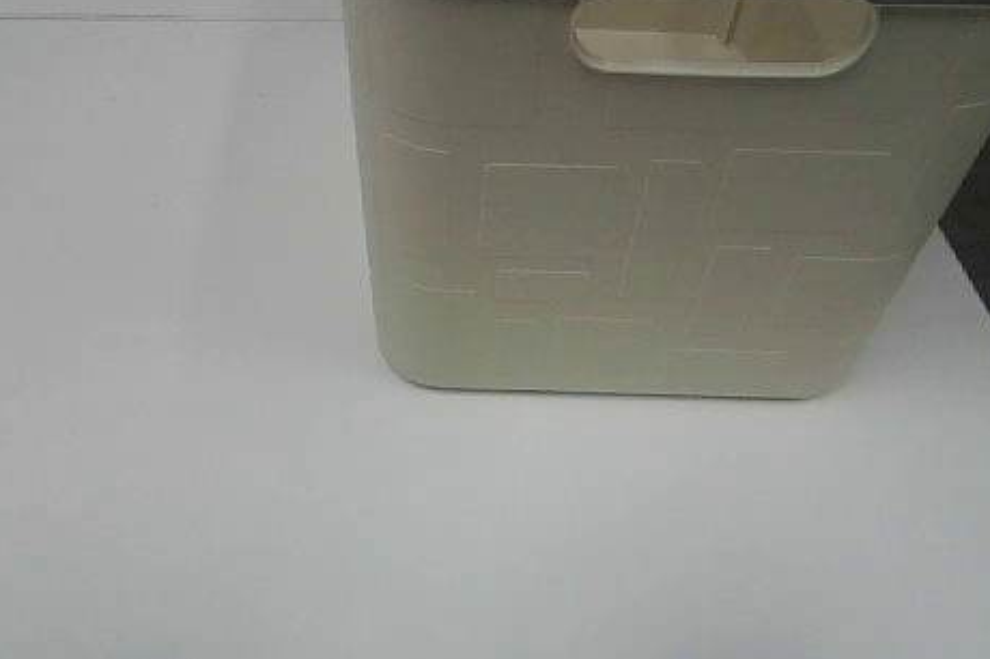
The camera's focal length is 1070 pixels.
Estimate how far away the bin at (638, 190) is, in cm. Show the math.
True span ~ 21.7 cm
Edges: (364, 192), (952, 192)
Span in pixels = 952 - 364 = 588 px
Depth = focal length * true span / span in pixels = 1070 * 21.7 / 588 = 39.5 cm
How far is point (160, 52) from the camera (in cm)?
66.0
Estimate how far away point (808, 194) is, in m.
0.391
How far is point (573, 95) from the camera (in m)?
0.359
